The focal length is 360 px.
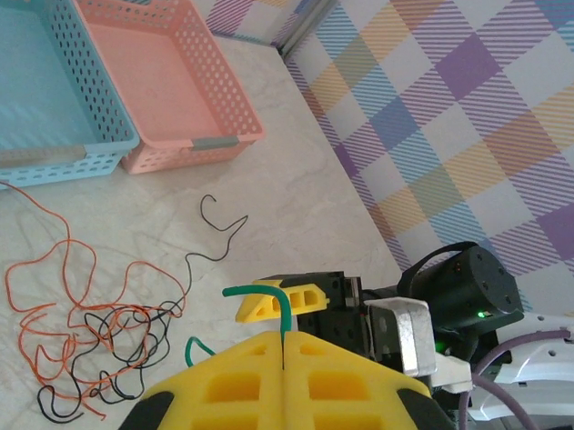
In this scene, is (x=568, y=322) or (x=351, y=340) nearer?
(x=351, y=340)

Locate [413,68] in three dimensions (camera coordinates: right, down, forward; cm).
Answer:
(26.3, -30.5, 74.6)

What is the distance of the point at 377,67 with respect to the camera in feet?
2.62

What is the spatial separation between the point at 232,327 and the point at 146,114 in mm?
335

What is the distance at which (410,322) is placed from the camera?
0.21 meters

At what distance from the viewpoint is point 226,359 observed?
0.244ft

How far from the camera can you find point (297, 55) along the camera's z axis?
0.93 metres

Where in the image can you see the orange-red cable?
(58, 297)

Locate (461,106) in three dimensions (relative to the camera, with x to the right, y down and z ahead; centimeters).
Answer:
(34.2, -21.2, 70.1)

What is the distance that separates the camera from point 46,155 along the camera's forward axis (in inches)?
12.97

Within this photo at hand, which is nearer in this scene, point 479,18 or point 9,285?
point 9,285

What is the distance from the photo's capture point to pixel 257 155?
0.65 meters

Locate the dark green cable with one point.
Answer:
(285,311)

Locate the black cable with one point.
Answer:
(131, 347)

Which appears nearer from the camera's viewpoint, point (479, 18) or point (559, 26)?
point (559, 26)

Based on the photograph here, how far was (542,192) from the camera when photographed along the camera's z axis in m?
0.64

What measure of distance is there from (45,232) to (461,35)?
2.472 feet

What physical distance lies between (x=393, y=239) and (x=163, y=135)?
566 mm

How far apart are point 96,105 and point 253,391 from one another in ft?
1.55

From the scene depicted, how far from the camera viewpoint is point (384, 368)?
71mm
